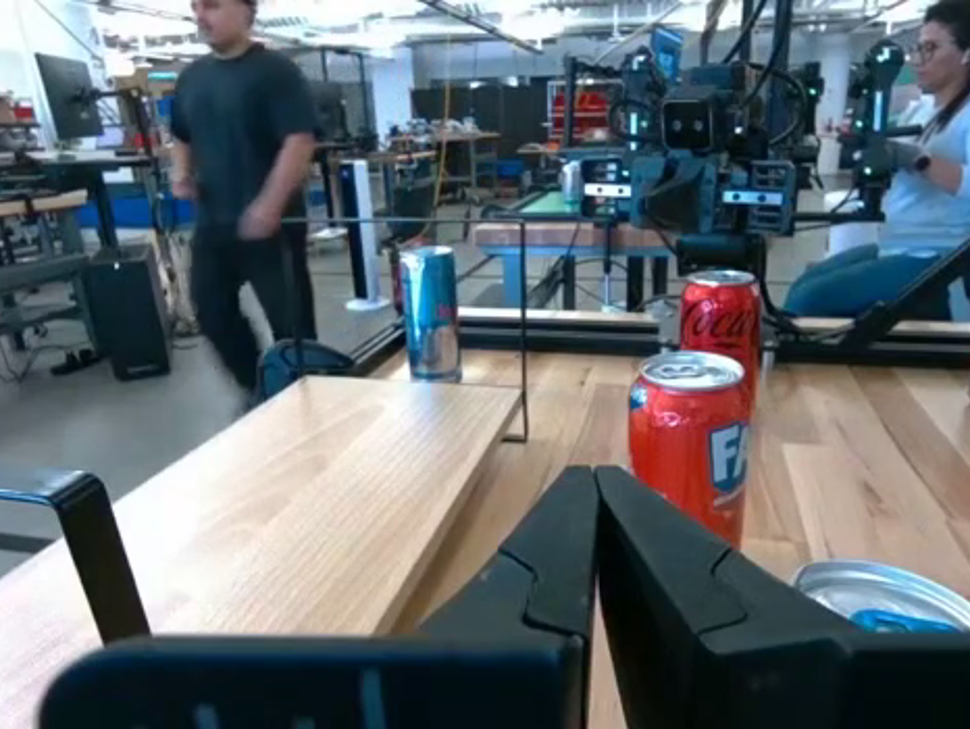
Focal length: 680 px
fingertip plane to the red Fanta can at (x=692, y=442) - 20.7 cm
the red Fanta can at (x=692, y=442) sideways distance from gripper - right 6.7 cm
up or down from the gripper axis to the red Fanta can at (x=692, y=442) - down
